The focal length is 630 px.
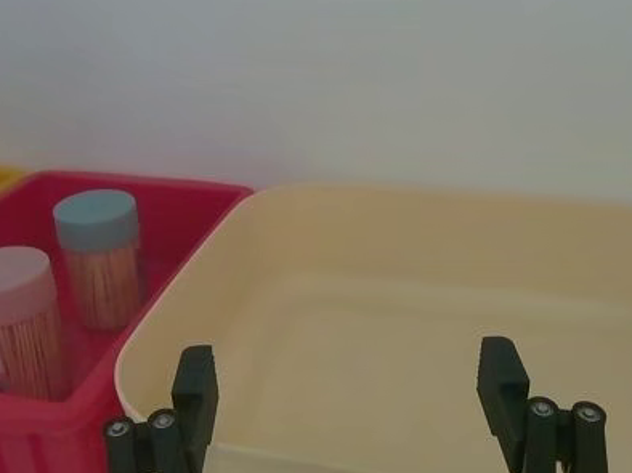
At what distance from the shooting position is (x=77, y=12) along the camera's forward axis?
0.413 metres

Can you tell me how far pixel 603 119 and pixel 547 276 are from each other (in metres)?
0.095

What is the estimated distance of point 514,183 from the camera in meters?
0.376

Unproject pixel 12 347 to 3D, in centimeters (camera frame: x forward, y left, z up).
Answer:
(31.5, 15.2, -5.5)

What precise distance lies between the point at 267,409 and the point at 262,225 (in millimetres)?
123

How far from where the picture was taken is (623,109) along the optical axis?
1.106ft

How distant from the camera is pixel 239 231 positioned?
377 mm

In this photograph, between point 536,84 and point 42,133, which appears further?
point 42,133

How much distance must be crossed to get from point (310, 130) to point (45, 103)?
204 mm

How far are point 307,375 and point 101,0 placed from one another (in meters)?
0.272

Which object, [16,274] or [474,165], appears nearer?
[16,274]

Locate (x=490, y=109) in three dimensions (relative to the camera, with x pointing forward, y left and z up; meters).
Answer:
(0.360, -0.100, 0.073)

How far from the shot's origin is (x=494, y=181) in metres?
0.379

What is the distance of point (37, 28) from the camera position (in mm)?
429

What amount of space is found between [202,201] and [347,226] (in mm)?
105

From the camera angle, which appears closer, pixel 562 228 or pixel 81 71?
pixel 562 228

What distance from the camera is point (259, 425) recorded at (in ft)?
1.032

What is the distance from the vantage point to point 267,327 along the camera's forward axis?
37.7cm

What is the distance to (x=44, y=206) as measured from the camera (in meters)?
0.467

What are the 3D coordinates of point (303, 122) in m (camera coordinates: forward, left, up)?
(0.401, 0.007, 0.073)

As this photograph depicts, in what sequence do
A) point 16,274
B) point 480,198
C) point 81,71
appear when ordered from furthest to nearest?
1. point 81,71
2. point 480,198
3. point 16,274

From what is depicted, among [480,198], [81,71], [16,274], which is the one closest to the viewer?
[16,274]

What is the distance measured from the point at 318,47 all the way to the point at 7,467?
0.269m
